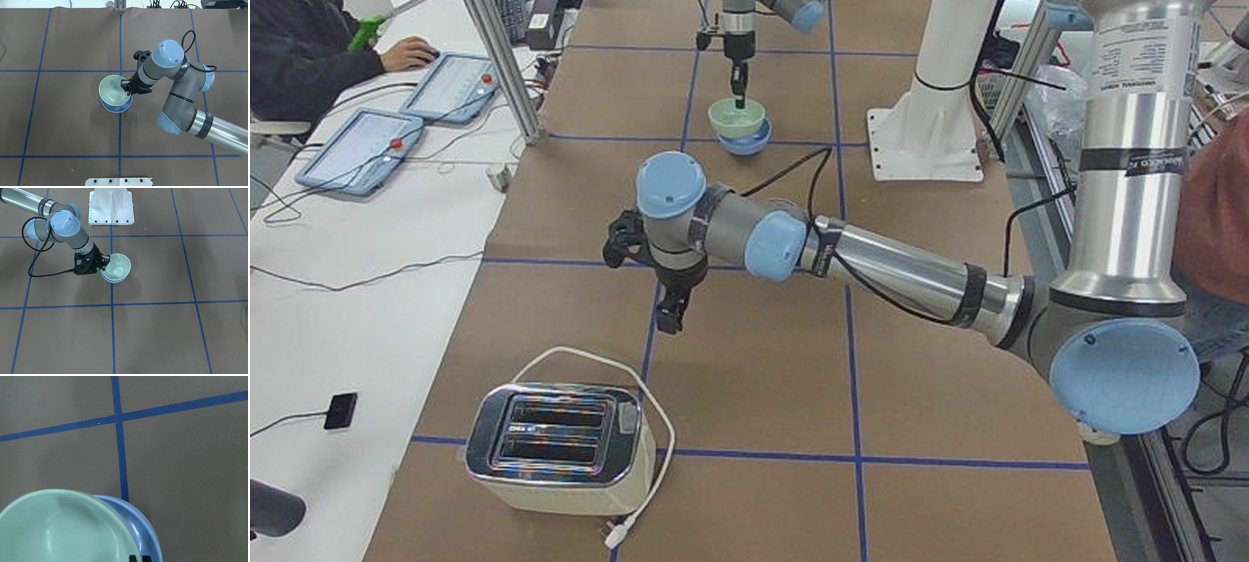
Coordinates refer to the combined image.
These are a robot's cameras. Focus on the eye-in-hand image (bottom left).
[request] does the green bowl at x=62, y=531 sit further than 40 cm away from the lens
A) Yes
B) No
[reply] B
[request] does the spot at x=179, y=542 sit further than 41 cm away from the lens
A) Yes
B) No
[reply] B
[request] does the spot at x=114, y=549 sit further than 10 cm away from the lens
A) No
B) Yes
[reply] B
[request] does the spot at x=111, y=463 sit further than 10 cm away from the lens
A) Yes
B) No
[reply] A
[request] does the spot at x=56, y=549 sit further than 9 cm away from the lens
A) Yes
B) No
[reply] A
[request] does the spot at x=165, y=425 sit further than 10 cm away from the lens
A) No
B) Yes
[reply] B
